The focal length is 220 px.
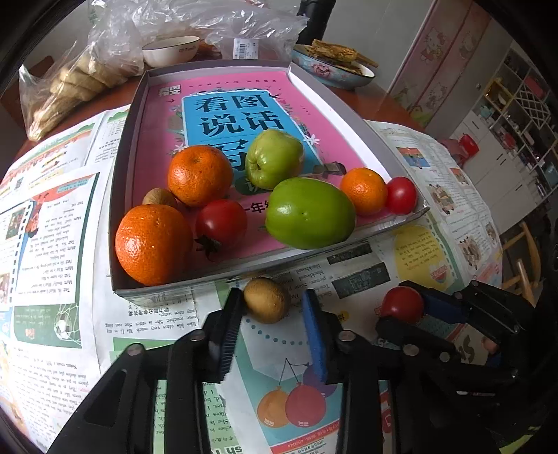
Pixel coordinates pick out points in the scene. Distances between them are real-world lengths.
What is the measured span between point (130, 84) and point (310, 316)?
0.430 m

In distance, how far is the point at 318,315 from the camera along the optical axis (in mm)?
97

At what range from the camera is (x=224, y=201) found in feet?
0.380

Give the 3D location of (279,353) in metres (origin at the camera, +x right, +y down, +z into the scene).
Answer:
(0.003, 0.068, 0.116)

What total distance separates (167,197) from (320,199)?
0.088m

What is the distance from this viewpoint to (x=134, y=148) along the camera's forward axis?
0.149 meters

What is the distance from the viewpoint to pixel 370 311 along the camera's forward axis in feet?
0.453

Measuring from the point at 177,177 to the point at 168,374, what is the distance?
4.00 inches

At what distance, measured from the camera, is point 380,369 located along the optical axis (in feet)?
0.210

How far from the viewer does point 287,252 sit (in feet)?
0.452

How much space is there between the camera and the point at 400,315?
0.355 feet

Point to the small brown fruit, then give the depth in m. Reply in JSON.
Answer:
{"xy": [267, 299], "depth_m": 0.110}

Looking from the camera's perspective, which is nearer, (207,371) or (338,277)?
(207,371)

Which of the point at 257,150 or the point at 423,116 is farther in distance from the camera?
the point at 423,116

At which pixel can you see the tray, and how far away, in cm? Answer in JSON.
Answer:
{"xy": [129, 175], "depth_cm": 13.3}

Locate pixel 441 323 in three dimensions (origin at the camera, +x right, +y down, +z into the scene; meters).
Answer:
(0.153, 0.077, 0.142)

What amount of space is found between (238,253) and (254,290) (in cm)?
2.8

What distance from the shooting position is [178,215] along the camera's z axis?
0.097 metres

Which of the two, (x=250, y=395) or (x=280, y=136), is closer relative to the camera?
(x=250, y=395)
